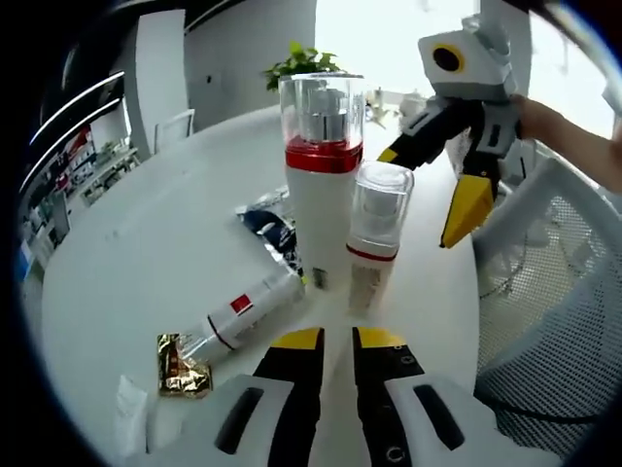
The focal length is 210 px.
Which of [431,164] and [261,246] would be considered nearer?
[261,246]

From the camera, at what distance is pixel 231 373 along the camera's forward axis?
4.85 inches

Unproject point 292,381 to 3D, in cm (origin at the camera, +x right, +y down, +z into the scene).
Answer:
(-1.5, 5.4, 6.4)

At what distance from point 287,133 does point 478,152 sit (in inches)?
4.61

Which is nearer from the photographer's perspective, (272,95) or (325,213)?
(325,213)

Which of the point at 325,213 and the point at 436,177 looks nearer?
the point at 325,213

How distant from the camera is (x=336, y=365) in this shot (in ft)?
0.441

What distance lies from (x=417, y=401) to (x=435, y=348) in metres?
0.111

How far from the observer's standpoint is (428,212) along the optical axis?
10.63 inches

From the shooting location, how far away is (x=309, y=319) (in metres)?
0.163

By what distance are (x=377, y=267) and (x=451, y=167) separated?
43.1cm

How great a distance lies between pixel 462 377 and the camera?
0.376ft

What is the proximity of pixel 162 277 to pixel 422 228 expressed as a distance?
0.332 meters

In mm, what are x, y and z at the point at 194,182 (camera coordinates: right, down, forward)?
(-289, -120, 355)

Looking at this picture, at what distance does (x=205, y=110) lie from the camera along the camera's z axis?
2091 mm

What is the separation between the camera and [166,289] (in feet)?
0.568

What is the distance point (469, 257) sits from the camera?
0.681 ft
